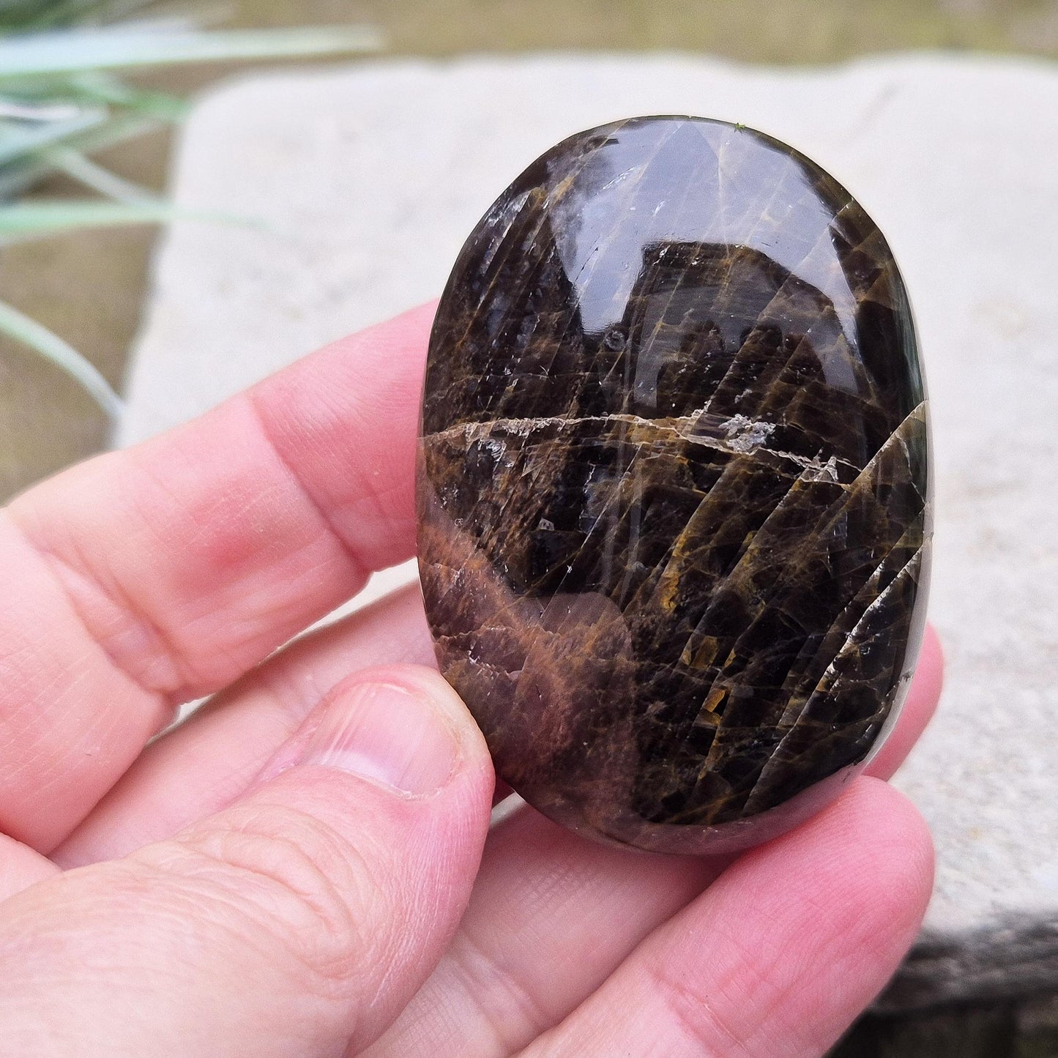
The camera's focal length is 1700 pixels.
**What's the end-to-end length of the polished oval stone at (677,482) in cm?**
Roughly 6.3 centimetres.

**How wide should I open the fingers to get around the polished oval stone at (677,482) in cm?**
Roughly 4.4 centimetres.

